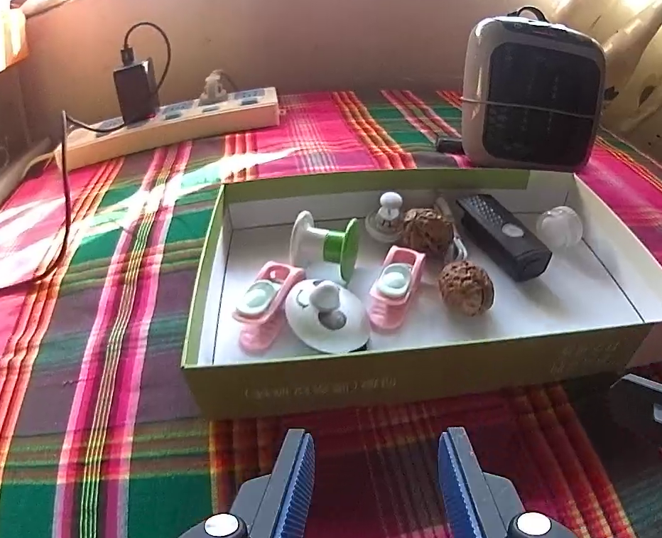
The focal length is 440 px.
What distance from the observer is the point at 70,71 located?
50.5 cm

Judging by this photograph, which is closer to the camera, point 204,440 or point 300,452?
point 300,452

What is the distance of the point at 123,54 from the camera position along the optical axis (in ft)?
1.31

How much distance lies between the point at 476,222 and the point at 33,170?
0.50 metres

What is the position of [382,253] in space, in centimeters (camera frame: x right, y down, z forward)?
(3.0, -0.9, 25.7)

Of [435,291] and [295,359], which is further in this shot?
[435,291]

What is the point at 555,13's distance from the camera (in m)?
0.47

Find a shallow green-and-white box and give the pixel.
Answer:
(410, 377)

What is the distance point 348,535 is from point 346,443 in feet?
0.13

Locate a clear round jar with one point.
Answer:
[560,224]

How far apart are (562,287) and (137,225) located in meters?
0.29

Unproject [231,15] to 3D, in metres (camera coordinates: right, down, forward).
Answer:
(-0.140, -0.345, 0.513)

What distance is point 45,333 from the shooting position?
221mm

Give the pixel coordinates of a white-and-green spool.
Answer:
[328, 241]

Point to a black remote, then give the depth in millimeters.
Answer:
[503, 236], 235 millimeters

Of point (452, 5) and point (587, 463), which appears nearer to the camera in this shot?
point (587, 463)

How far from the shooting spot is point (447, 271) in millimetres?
211

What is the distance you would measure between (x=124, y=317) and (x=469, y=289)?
7.32 inches

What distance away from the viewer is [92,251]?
0.28 metres

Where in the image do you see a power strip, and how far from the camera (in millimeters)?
[176, 124], 420 millimeters

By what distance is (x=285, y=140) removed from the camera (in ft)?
1.33

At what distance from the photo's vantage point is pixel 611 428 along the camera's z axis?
0.16 meters

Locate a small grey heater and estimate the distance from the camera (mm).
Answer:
(530, 95), 298 mm
